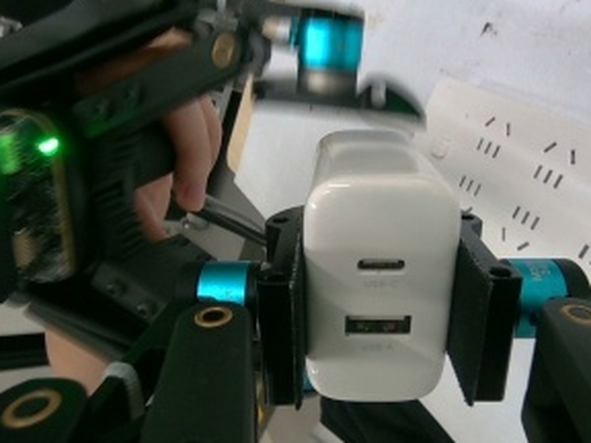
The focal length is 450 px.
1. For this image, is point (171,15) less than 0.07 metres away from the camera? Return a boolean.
False
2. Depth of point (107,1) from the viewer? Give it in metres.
0.121
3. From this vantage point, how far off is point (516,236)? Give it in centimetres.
24.4
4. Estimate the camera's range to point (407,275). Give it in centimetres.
9.0
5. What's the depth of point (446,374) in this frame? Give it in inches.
12.2
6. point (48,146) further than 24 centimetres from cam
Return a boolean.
False
